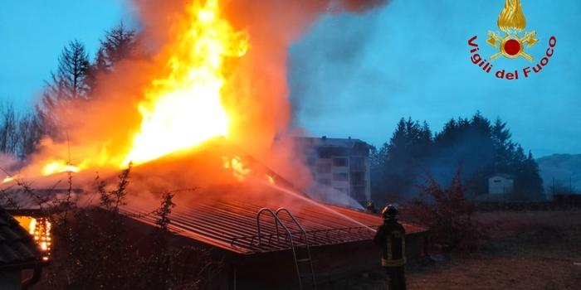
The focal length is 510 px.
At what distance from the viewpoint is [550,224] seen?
2134cm

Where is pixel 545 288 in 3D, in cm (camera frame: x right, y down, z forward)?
(495, 280, 981)

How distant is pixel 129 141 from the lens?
634 inches

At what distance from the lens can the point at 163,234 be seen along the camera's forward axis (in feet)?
20.5

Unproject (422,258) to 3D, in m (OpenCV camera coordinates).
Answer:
(3.54, 3.05, 13.52)

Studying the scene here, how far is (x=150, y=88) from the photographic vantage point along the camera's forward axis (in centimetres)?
1556

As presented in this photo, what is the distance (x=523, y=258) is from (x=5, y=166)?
2015 cm

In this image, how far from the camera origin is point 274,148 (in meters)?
20.5

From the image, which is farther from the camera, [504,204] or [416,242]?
[504,204]

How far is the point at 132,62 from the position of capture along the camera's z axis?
981 inches

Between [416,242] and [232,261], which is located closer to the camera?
[232,261]

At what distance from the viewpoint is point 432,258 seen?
13758 mm

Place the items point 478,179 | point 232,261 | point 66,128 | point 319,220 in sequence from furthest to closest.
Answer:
1. point 478,179
2. point 66,128
3. point 319,220
4. point 232,261

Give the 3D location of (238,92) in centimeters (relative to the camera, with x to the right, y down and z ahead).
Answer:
(-170, -173, 1659)

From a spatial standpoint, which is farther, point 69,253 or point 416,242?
point 416,242

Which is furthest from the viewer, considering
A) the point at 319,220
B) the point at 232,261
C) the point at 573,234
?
the point at 573,234

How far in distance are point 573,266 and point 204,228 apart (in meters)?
9.08

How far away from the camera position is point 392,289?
25.8 ft

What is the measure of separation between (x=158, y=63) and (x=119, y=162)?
4.02 meters

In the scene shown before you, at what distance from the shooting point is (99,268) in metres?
5.62

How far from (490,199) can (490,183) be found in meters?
10.0

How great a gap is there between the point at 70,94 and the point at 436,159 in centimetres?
4491

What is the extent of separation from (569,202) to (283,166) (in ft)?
64.5
